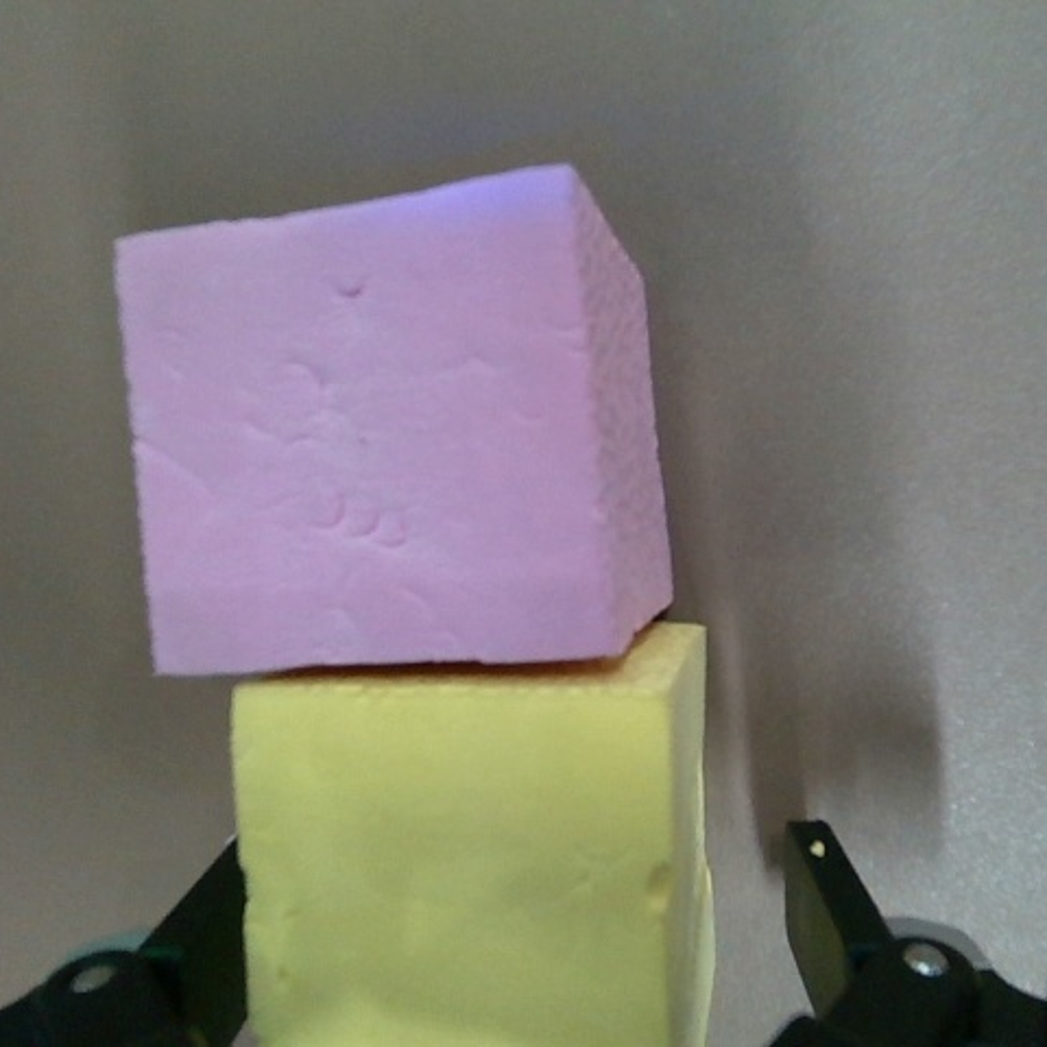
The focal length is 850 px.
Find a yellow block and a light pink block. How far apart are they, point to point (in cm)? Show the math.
Yellow block: pixel (474, 840), depth ≈ 10.3 cm
Light pink block: pixel (393, 393), depth ≈ 10.5 cm
Offset across the image ≈ 5.6 cm
Depth offset = 10.5 - 10.3 = 0.2 cm
Total distance = sqrt(offset across the image^2 + depth offset^2) = sqrt(5.6^2 + 0.2^2) = 5.6 cm
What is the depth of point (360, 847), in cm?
10.6
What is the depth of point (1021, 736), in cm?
14.6
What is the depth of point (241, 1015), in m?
0.125
